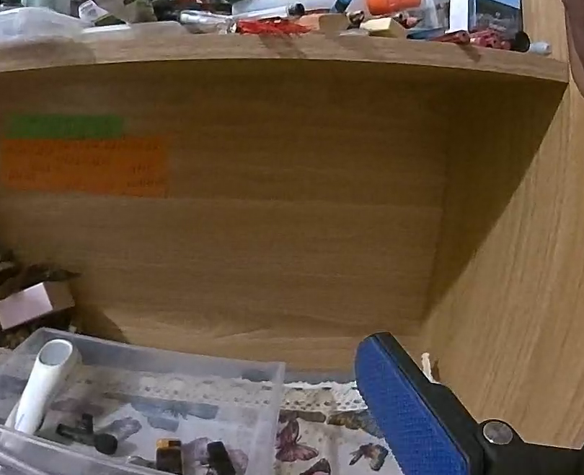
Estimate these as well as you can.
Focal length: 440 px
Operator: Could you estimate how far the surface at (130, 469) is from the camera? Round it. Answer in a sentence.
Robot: The surface at (130, 469) has a depth from the camera of 10 inches.
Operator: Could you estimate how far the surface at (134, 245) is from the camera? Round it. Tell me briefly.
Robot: The surface at (134, 245) is at a depth of 19 inches.
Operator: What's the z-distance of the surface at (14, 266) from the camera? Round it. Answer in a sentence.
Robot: The camera is separated from the surface at (14, 266) by 18 inches.
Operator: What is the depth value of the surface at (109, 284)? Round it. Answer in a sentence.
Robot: The surface at (109, 284) has a depth from the camera of 20 inches.
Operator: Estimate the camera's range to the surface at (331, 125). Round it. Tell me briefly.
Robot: The depth of the surface at (331, 125) is 18 inches.
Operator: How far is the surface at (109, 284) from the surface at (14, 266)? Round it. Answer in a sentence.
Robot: The distance of the surface at (109, 284) from the surface at (14, 266) is about 5 inches.
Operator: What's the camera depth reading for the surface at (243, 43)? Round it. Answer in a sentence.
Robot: The surface at (243, 43) lies at roughly 9 inches from the camera.
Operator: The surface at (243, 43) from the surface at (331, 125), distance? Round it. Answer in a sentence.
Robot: In the real scene, the surface at (243, 43) and the surface at (331, 125) are separated by 10 inches, point to point.
